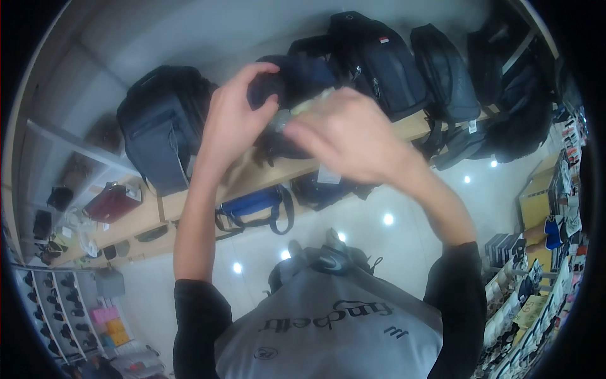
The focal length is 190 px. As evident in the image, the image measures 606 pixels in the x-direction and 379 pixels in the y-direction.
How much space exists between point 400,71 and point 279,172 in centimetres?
33.8

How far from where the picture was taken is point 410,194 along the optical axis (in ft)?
0.68

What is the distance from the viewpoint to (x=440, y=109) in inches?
13.84

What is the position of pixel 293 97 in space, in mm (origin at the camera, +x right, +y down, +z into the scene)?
(-5, -154, 304)

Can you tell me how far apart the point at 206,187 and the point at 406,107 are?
0.40 metres

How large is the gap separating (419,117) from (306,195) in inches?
21.68

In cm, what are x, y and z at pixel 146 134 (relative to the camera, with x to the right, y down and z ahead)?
(-27.6, -9.9, 26.8)

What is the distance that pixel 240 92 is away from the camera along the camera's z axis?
216 mm

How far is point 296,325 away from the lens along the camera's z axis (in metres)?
0.23

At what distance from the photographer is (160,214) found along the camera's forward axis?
1.366ft

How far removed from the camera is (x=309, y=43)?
0.34 m

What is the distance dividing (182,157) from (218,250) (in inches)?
57.08

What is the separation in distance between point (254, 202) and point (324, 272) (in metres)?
0.43

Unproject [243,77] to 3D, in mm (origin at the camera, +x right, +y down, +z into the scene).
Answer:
(-68, -142, 213)

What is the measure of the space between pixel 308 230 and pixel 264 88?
1.29 metres

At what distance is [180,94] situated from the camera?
0.843ft

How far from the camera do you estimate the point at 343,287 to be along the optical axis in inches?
13.46

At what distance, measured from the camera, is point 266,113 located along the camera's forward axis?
0.25 m
